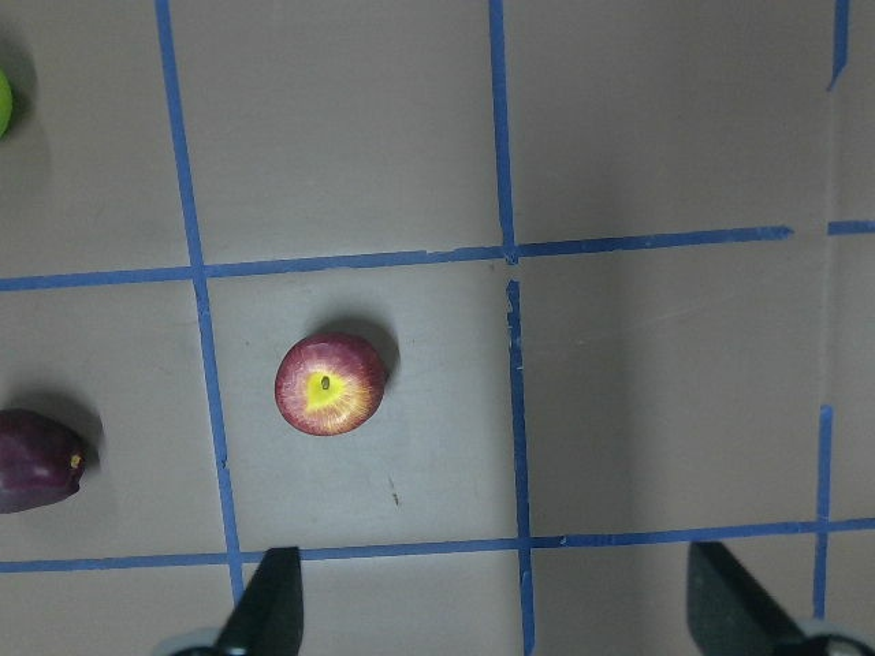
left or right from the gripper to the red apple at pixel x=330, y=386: left
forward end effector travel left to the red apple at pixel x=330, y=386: 28.0 cm
